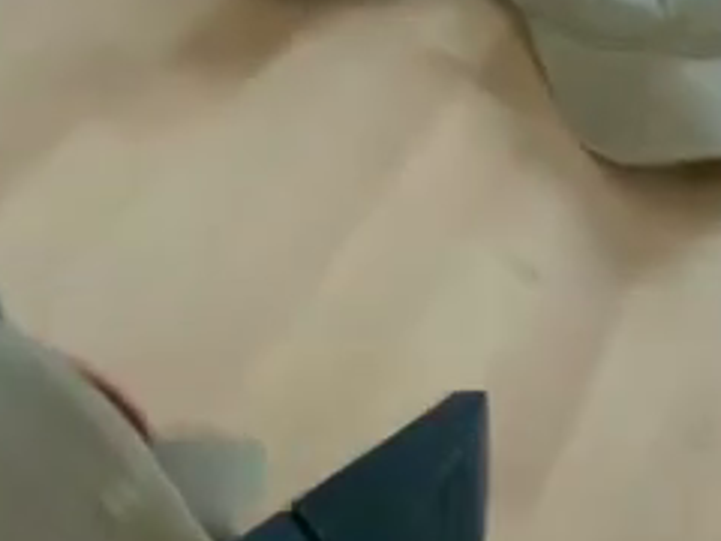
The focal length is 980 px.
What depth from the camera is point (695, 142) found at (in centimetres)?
54.8

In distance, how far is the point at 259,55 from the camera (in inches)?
22.29

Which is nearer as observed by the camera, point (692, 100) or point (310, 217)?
point (310, 217)

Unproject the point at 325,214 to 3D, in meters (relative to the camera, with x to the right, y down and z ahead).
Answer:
(-0.016, -0.029, 0.513)

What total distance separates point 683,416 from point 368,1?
1.036 ft

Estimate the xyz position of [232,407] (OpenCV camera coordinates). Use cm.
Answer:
(-5.4, 6.0, 44.6)

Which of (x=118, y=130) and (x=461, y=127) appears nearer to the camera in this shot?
(x=118, y=130)

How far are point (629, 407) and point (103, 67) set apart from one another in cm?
32.5

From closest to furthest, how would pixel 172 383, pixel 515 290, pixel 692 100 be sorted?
1. pixel 172 383
2. pixel 515 290
3. pixel 692 100

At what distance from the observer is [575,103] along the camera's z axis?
58.0 cm

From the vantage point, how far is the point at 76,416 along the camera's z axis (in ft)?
0.76

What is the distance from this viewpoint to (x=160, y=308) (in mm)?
467

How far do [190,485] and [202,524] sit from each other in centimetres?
1.2

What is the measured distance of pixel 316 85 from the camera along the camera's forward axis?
22.11 inches

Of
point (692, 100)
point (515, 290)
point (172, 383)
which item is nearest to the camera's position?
point (172, 383)

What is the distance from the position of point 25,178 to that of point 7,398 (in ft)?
0.94

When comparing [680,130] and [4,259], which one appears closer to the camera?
[4,259]

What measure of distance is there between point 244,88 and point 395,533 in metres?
0.49

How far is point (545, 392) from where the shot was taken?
479mm

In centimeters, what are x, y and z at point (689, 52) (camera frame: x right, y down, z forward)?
(20.3, -13.5, 57.7)

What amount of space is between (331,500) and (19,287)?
0.41 metres

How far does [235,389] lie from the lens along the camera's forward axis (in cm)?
45.1

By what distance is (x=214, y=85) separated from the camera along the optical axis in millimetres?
547
